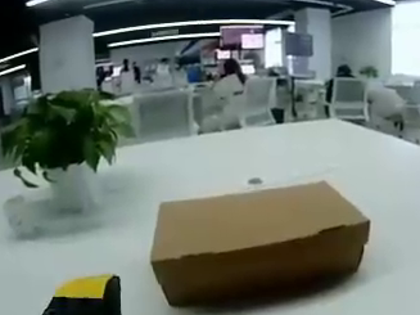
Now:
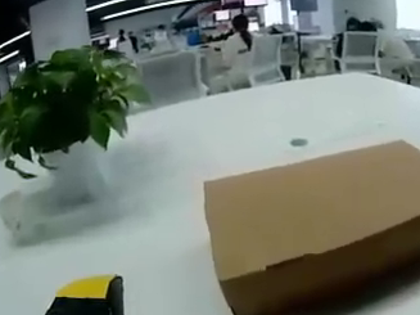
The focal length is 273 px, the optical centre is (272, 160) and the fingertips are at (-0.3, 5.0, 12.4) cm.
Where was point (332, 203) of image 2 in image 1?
[244, 223]
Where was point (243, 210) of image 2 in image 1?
[182, 222]
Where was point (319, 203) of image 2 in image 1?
[234, 222]
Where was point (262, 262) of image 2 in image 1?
[179, 253]
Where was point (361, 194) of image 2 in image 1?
[268, 219]
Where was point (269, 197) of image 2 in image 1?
[202, 215]
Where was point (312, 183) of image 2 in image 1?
[237, 208]
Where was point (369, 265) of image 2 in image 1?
[269, 271]
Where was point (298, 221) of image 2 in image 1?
[215, 232]
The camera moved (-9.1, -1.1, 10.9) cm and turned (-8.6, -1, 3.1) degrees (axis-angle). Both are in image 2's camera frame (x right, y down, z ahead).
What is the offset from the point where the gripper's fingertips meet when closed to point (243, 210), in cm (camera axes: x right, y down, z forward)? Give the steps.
Match in image 1: (182, 222)
Lens distortion: too large to triangulate
Estimated depth ~ 27.6 cm
Right of the camera = (x - centre x) * depth / focal length = (243 - 272) * 27.6 / 273 = -2.9 cm
Down from the camera = (y - centre y) * depth / focal length = (210 - 160) * 27.6 / 273 = 5.1 cm
Offset = (right, down, depth) - fingertips = (-2.9, 5.1, 27.6) - (-0.3, 5.0, 12.4) = (-2.6, 0.1, 15.2) cm
Would closing now pinch that exact spot? no
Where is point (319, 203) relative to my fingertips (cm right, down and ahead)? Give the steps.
Match in image 1: (234, 222)
Lens distortion: small
Corrected for the turn = (234, 222) rotated by (8.6, 1, -3.1) degrees = (242, 182)
Parallax in x = 242 - 319 = -77 px
Pixels from centre = 242 - 272 = -30 px
Depth = (focal length * move right - pixels from centre * move ahead) / parallax = (273 * (-9.1) - (-30) * 10.9) / (-77) = (-2484.3 - (-327)) / (-77) = -2157.3 / (-77) = 28.0 cm
Right of the camera = (x - centre x) * depth / focal length = (319 - 272) * 28.0 / 273 = 4.8 cm
Down from the camera = (y - centre y) * depth / focal length = (203 - 160) * 28.0 / 273 = 4.4 cm
Offset = (right, down, depth) - fingertips = (4.8, 4.4, 28.0) - (-0.3, 5.0, 12.4) = (5.1, -0.6, 15.6) cm
Would closing now pinch that exact spot? no
